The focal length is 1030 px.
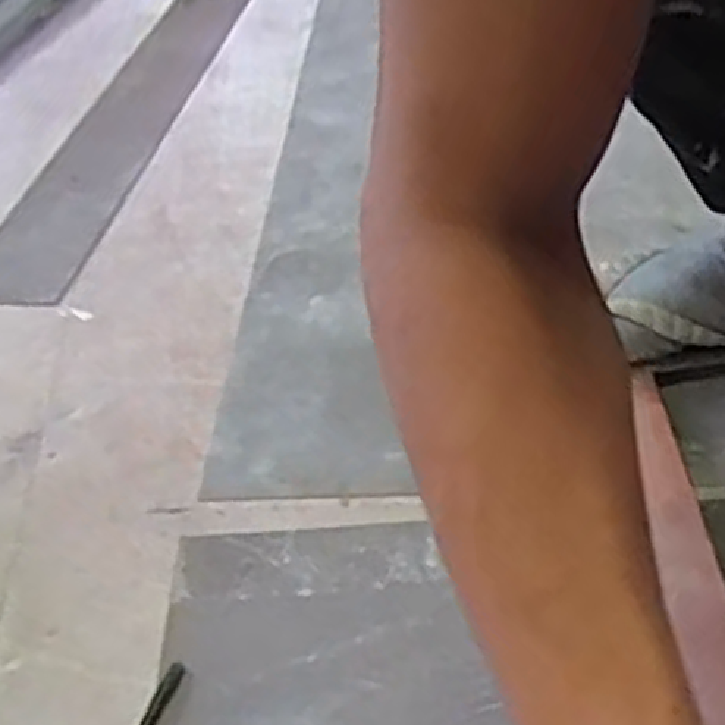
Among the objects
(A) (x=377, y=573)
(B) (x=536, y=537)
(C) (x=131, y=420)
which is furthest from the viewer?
(C) (x=131, y=420)

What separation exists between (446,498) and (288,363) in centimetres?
46.4

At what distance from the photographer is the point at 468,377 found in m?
0.30

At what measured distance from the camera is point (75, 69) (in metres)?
1.17

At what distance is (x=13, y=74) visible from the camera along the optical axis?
117.9cm

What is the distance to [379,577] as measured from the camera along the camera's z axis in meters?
0.59

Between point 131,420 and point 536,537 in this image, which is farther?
point 131,420

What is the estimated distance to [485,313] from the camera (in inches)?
11.90

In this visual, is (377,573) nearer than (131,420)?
Yes

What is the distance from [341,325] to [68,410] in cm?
20.4

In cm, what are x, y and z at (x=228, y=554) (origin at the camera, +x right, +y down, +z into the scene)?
(-8.0, 11.6, 61.6)

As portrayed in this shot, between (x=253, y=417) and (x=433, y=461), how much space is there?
0.41m

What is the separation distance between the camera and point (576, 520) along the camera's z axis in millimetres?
293

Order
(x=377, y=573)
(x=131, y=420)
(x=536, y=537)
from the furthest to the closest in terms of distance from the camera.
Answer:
(x=131, y=420)
(x=377, y=573)
(x=536, y=537)

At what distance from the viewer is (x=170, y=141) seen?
1.05 meters

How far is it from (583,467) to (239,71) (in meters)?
0.97

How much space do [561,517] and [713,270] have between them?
410 mm

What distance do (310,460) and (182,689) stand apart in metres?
0.19

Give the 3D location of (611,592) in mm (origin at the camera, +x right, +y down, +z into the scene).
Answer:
(72, 66, 286)

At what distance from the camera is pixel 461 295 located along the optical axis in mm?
305

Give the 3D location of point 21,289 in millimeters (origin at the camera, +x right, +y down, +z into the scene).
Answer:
(-267, -52, 862)

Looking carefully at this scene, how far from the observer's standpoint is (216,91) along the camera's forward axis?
3.743 feet
